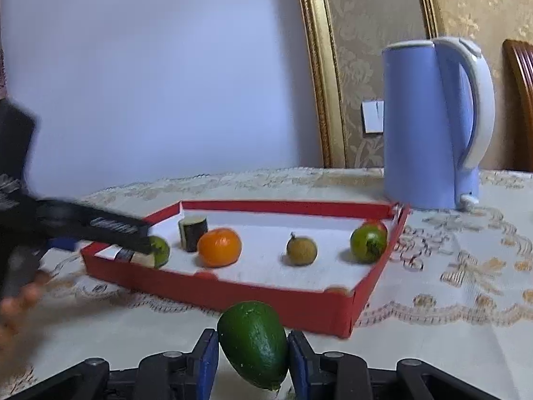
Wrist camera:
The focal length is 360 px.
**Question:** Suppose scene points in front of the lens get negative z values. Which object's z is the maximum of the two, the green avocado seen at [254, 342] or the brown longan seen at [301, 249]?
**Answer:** the green avocado

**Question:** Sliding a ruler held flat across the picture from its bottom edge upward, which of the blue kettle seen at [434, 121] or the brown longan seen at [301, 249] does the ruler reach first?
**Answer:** the brown longan

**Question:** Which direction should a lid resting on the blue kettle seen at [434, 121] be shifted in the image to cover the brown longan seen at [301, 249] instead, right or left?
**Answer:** left

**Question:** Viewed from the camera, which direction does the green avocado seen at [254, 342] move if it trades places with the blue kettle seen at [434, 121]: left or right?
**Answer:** right

